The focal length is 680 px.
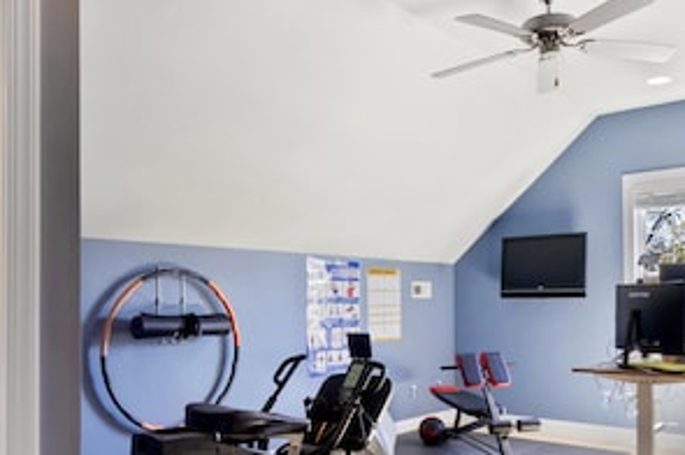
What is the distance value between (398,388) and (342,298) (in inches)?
47.5

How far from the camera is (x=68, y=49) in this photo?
7.09 ft

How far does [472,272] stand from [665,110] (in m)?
2.38

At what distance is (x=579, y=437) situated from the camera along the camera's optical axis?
6.03m

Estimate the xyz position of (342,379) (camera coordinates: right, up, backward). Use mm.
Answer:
(9, -896, -3918)

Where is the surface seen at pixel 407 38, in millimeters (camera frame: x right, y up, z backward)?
(419, 1150, -4376)

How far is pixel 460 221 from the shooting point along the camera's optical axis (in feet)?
21.7

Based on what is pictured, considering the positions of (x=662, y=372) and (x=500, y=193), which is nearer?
(x=662, y=372)

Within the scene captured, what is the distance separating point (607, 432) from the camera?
588 centimetres

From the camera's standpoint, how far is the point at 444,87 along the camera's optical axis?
4.98m

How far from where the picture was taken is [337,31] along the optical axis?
13.3 feet

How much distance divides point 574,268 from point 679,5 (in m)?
2.83

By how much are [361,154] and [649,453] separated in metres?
2.79

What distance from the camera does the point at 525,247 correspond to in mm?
6641

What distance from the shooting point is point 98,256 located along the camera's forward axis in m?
4.35

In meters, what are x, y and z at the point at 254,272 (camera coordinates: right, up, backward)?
(-0.66, -0.37, -5.30)

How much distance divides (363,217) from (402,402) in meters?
2.01

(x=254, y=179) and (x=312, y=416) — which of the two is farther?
(x=254, y=179)

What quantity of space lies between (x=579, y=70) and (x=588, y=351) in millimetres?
2566

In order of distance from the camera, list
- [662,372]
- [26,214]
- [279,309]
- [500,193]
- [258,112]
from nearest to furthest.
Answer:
[26,214] < [662,372] < [258,112] < [279,309] < [500,193]

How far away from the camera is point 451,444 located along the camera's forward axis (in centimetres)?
580

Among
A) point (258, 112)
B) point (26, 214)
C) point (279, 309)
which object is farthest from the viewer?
point (279, 309)

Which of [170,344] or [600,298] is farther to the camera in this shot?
[600,298]
